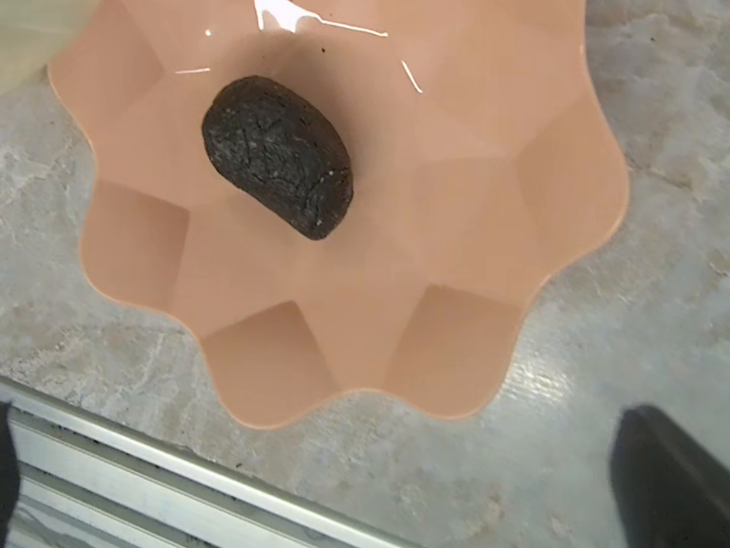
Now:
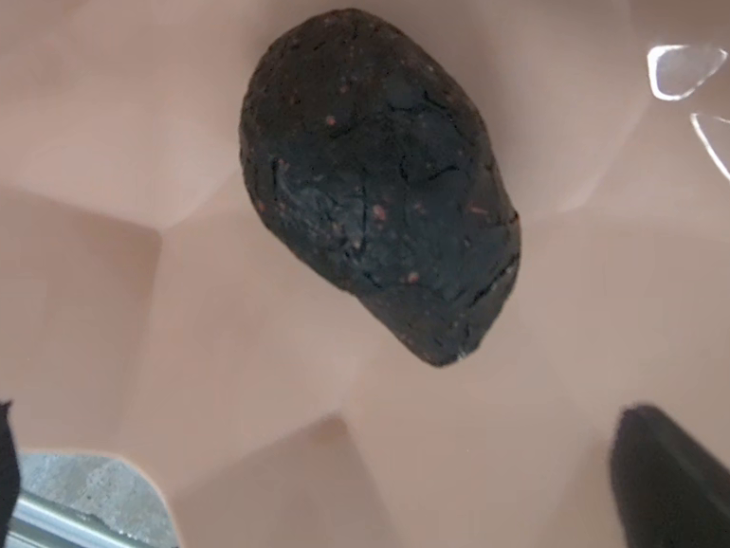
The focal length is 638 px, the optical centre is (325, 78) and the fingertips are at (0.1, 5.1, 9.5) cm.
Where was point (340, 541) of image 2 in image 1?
[294, 362]
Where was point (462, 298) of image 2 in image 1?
[307, 183]
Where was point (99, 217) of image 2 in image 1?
[156, 201]
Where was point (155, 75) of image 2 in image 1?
[175, 130]
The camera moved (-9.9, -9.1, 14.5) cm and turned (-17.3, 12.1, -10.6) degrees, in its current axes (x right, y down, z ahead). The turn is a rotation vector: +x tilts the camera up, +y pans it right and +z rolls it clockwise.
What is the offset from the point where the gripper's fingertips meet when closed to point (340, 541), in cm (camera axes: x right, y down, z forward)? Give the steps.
Same point in image 1: (294, 362)
Lens distortion: small
Corrected for the turn = (294, 362) rotated by (17.3, -12.1, 10.6) degrees = (130, 138)
Parallax in y = 138 - 541 = -403 px
Pixels from centre = 138 - 78 = 60 px
Depth = (focal length * move down - pixels from centre * move ahead) / parallax = (638 * (-9.1) - 60 * 14.5) / (-403) = (-5805.8 - 870) / (-403) = -6675.8 / (-403) = 16.6 cm
Right of the camera ≈ 0.4 cm
Down from the camera ≈ 11.3 cm
Offset = (right, down, depth) - fingertips = (0.4, 11.3, 16.6) - (0.1, 5.1, 9.5) = (0.3, 6.2, 7.1) cm
If I closed now, would that point be between the fingertips? no
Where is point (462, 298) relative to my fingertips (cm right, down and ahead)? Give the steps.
Same point in image 1: (307, 183)
Lens distortion: small
Corrected for the turn = (307, 183) rotated by (17.3, -12.1, 10.6) degrees = (168, -29)
Parallax in y = -29 - 298 = -327 px
Pixels from centre = -29 - 78 = -107 px
Depth = (focal length * move down - pixels from centre * move ahead) / parallax = (638 * (-9.1) - (-107) * 14.5) / (-327) = (-5805.8 - (-1551.5)) / (-327) = -4254.3 / (-327) = 13.0 cm
Right of the camera ≈ 2.8 cm
Down from the camera ≈ 4.2 cm
Offset = (right, down, depth) - fingertips = (2.8, 4.2, 13.0) - (0.1, 5.1, 9.5) = (2.7, -0.9, 3.5) cm
If I closed now, would that point be between the fingertips? no
